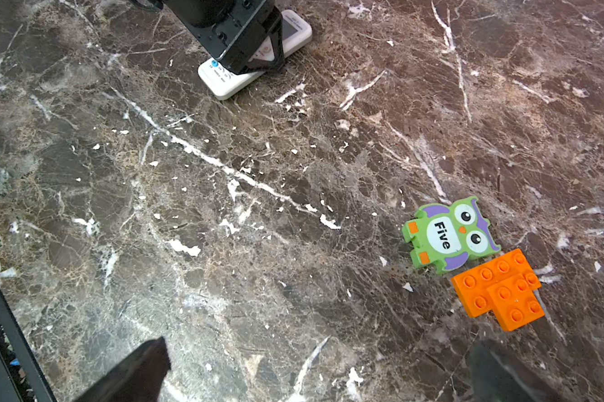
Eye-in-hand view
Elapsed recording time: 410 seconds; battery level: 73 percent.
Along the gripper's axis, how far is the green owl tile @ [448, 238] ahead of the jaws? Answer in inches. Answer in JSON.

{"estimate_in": 5.8}

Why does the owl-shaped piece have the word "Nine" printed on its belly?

The word printed on the owl-shaped piece is "Five", not "Nine".

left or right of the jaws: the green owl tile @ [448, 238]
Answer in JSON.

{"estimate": "right"}

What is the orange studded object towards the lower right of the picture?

Brick

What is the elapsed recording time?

The elapsed recording time is 410 seconds.

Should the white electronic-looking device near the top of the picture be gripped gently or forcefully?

Gently

